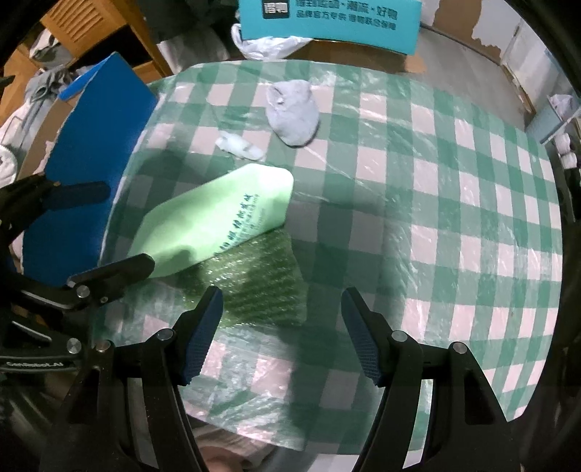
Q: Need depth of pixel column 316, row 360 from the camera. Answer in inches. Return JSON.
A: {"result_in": 6}
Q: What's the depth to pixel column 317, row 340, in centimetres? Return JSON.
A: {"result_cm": 17}
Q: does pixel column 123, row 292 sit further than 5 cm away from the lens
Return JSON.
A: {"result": true}
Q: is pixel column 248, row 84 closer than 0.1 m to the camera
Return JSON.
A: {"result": false}
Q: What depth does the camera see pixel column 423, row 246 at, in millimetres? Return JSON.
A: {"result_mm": 175}
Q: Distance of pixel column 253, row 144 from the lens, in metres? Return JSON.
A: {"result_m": 0.20}
